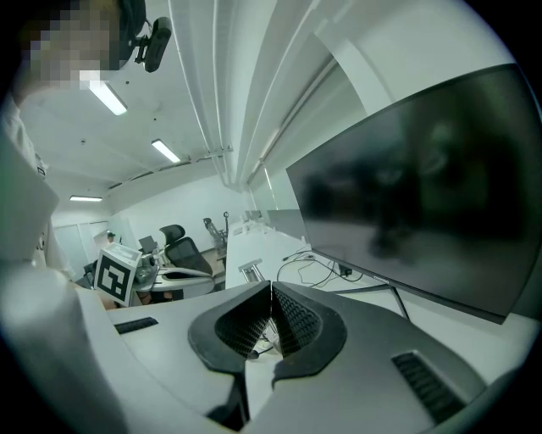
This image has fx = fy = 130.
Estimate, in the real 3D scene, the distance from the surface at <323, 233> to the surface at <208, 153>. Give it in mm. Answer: Just about 1886 millimetres.
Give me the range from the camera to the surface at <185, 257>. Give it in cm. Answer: About 107.2 centimetres.
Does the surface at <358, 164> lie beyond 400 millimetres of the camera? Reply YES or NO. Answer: NO
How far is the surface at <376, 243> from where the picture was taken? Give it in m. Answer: About 0.236 metres from the camera.
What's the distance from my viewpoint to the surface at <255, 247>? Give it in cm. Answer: Maybe 110.9 centimetres.
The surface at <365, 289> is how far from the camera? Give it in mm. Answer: 320 millimetres, roughly.
